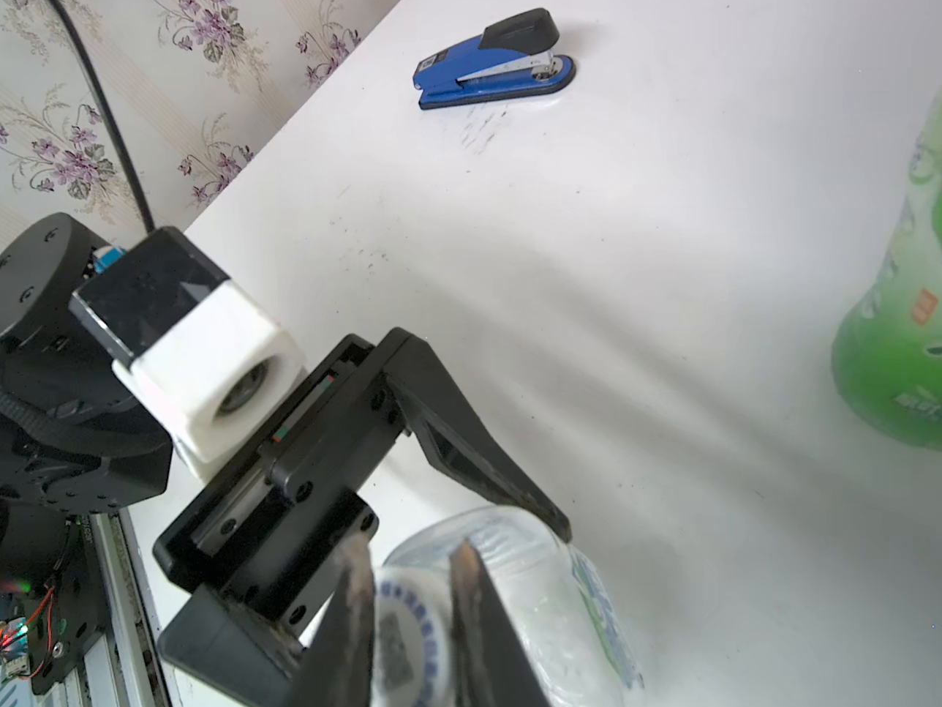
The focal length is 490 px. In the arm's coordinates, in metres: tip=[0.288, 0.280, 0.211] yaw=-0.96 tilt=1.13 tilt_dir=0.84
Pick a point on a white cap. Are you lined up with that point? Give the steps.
White cap: pixel (409, 705)
Going straight down, the gripper lands at: (406, 573)
Gap right in the picture ≈ 0.001 m
Gap up in the picture ≈ -0.019 m
Picture right, in the arm's axes = (cos(yaw), sin(yaw)) = (cos(-0.96), sin(-0.96)) = (0.574, -0.819)
Picture up, in the arm's axes = (-sin(yaw), cos(yaw)) = (0.819, 0.574)
Move = gap right · picture right + gap up · picture up = 0.001 · (0.574, -0.819) + (-0.019) · (0.819, 0.574) = (-0.015, -0.012) m
New position = tip + move = (0.288, 0.280) + (-0.015, -0.012) = (0.273, 0.268) m
Distance to move = √((-0.015)² + (-0.012)²) = 0.019 m
Lined up (within 0.02 m)? 0.019 < 0.02, so yes
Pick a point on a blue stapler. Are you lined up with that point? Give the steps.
Blue stapler: pixel (497, 65)
Going straight down, the gripper lands at: (406, 573)
Gap right in the picture ≈ 0.010 m
Gap up in the picture ≈ 0.401 m
Picture right, in the arm's axes = (cos(yaw), sin(yaw)) = (cos(-0.96), sin(-0.96)) = (0.574, -0.819)
Picture up, in the arm's axes = (-sin(yaw), cos(yaw)) = (0.819, 0.574)
Move = gap right · picture right + gap up · picture up = 0.010 · (0.574, -0.819) + 0.401 · (0.819, 0.574) = (0.334, 0.222) m
New position = tip + move = (0.288, 0.280) + (0.334, 0.222) = (0.622, 0.502) m
Distance to move = √(0.334² + 0.222²) = 0.401 m
Lined up (within 0.02 m)? 0.401 ≥ 0.02, so no
